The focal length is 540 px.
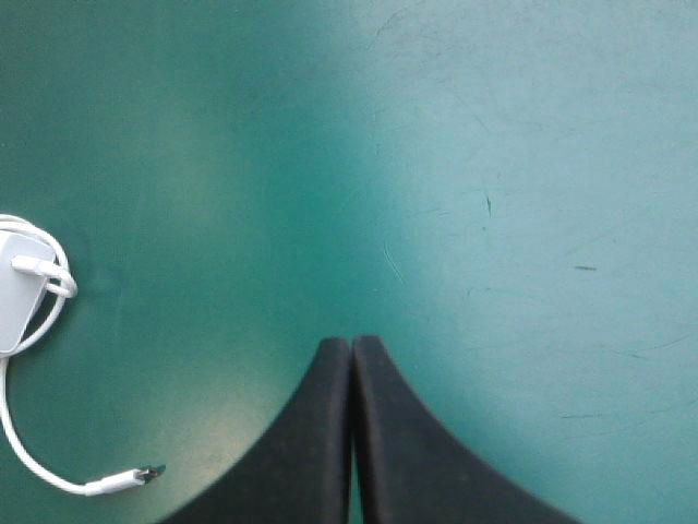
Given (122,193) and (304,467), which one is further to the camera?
(122,193)

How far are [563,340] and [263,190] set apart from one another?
0.152 metres

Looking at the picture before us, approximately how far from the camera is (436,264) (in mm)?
244

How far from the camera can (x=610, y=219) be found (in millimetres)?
238

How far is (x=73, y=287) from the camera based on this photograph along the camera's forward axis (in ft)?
0.862

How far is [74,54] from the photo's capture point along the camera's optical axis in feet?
1.006

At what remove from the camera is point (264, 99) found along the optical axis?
11.02 inches

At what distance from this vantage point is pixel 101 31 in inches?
12.15

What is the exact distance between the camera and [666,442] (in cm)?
21.2

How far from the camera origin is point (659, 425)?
214 millimetres

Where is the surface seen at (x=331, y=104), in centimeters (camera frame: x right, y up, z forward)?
(-0.7, 6.6, 27.3)

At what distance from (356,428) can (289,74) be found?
0.220 meters

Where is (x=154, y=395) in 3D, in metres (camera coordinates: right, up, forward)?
(-0.086, -0.073, 0.246)

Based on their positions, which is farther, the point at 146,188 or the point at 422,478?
the point at 146,188

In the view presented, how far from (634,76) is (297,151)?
16.3cm

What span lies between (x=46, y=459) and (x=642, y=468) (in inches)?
9.93
